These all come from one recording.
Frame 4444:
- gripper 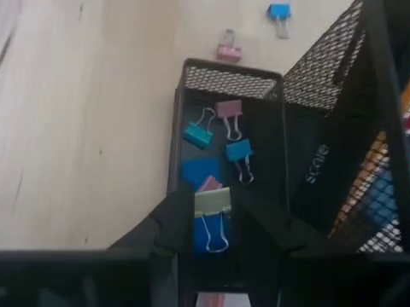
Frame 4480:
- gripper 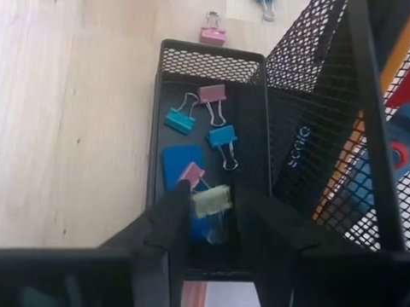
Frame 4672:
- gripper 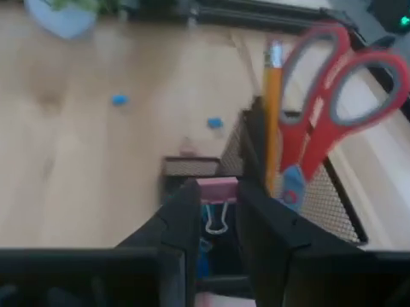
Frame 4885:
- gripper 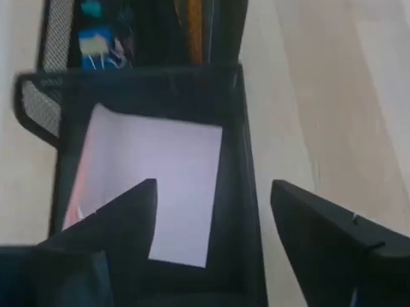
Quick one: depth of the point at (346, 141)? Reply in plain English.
Around 15.9 cm.

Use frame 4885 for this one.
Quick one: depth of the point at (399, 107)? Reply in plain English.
16.4 cm from the camera.

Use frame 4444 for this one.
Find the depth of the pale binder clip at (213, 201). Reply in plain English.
About 9.9 cm from the camera.

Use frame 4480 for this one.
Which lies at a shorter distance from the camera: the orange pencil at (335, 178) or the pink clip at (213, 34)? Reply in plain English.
That's the orange pencil.

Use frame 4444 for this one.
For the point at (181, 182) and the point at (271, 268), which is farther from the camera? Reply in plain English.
The point at (181, 182) lies farther out.

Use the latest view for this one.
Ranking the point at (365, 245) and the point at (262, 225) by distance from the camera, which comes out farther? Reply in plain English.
The point at (262, 225), it's more distant.

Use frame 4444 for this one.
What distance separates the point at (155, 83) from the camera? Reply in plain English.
Close to 16.5 cm.

